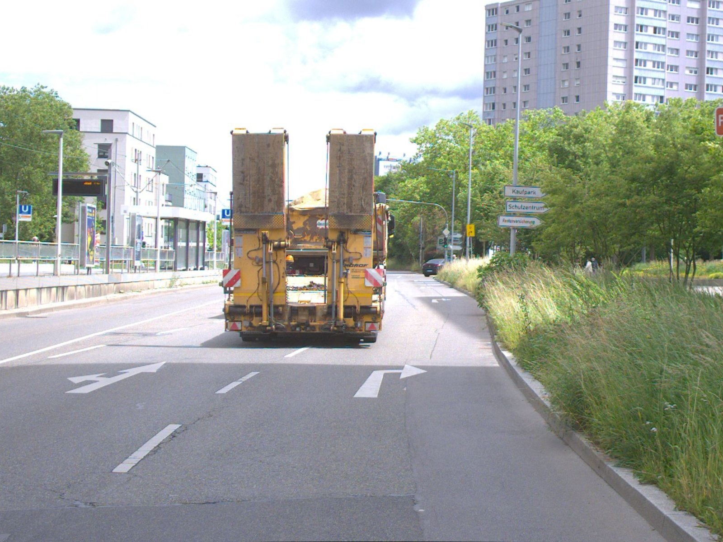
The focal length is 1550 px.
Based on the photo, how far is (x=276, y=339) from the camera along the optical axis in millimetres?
26251

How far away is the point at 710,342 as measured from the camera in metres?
11.9

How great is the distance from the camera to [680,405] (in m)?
9.97

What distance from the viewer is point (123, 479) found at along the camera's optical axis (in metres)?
10.4

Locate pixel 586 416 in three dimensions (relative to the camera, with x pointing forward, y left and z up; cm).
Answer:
(1218, -177, -114)

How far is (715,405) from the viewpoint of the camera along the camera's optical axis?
9.73 metres

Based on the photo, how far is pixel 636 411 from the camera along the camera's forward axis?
10.5 m

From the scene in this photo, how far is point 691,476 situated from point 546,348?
389 inches

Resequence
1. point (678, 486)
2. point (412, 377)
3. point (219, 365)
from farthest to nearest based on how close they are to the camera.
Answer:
point (219, 365)
point (412, 377)
point (678, 486)

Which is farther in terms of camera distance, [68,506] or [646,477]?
[646,477]

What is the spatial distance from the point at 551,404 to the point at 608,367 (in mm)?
2428

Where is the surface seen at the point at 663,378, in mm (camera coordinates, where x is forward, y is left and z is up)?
(10627, -2075, -731)

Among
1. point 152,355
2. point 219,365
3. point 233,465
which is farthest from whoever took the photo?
point 152,355

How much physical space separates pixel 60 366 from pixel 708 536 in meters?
13.6

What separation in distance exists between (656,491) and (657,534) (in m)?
0.87

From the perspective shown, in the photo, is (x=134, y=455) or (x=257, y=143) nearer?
(x=134, y=455)

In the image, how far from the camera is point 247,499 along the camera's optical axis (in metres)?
9.68

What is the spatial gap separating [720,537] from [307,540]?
7.09ft

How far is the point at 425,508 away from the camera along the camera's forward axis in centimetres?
952

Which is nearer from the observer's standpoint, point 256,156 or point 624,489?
point 624,489

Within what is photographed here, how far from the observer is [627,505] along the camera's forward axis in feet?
31.3

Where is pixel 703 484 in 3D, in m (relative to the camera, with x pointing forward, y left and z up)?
(8.65, -1.91, -1.19)

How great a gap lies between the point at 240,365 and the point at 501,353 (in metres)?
5.03
